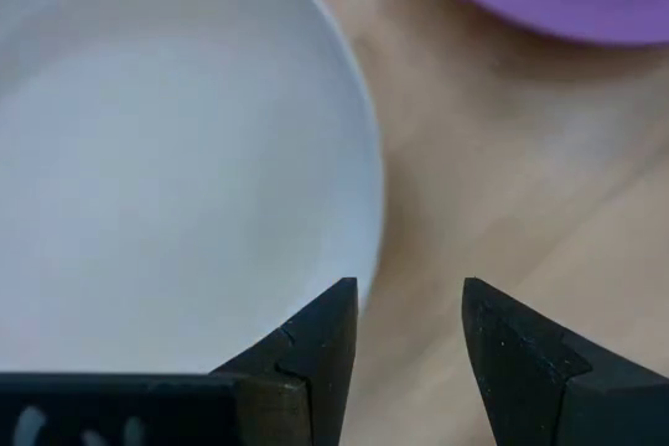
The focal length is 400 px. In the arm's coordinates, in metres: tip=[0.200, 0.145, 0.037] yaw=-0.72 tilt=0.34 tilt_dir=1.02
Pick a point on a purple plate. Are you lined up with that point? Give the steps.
Purple plate: pixel (615, 22)
Going straight down, the gripper lands at: (413, 273)
Offset right in the image ~ 0.067 m
Offset up in the image ~ 0.086 m
Image right, in the arm's axes = (cos(yaw), sin(yaw)) = (cos(-0.72), sin(-0.72)) = (0.752, -0.659)
Image up, in the arm's axes = (-sin(yaw), cos(yaw)) = (0.659, 0.752)
Move = offset right * image right + offset up * image up = 0.067 * (0.752, -0.659) + 0.086 * (0.659, 0.752) = (0.107, 0.021) m
Goal = tip + move = (0.200, 0.145) + (0.107, 0.021) = (0.307, 0.166) m
Distance to move = sqrt(0.107**2 + 0.021**2) = 0.109 m
Lined up (within 0.02 m)? 0.109 >= 0.02, so no
